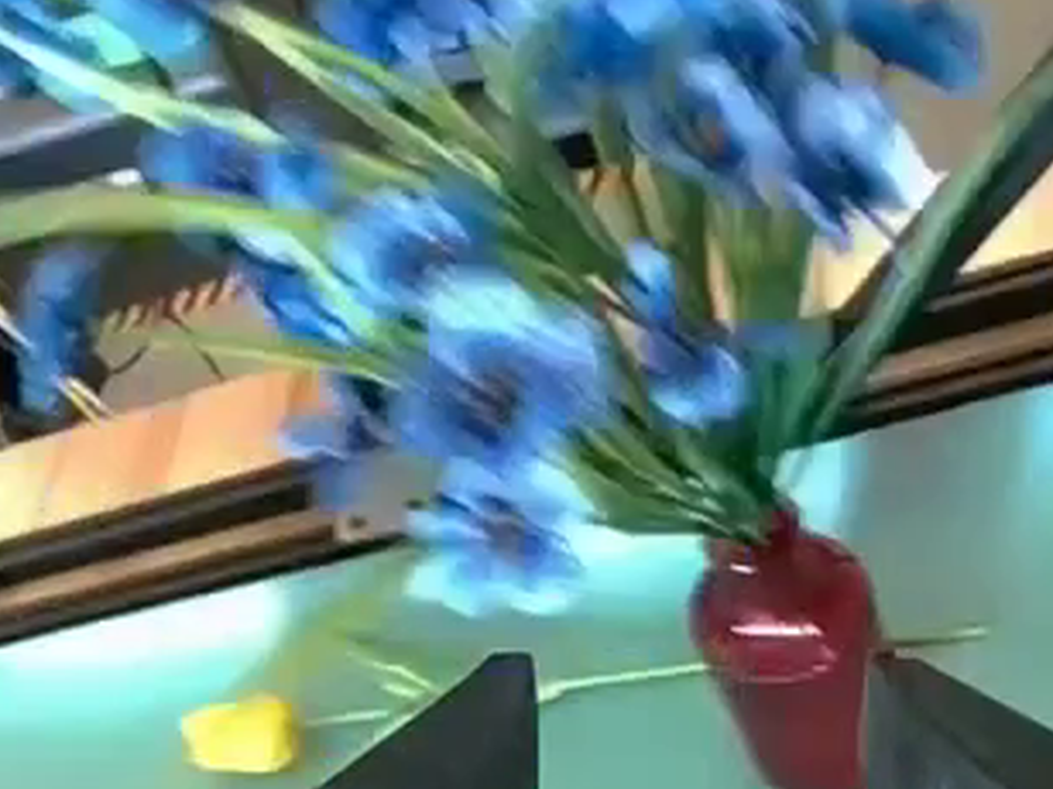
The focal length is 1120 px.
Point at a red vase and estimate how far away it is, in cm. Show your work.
Location: (783, 667)
Edges: (726, 698), (876, 623)
Size in pixels = √((876 − 726)² + (698 − 623)²) = 168 px
Actual size ≈ 5.2 cm
Depth = focal length × actual size / size in pixels = 1120 × 5.2 / 168 = 34.7 cm
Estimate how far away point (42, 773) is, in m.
0.514
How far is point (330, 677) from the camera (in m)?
0.488
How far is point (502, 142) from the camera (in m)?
0.206
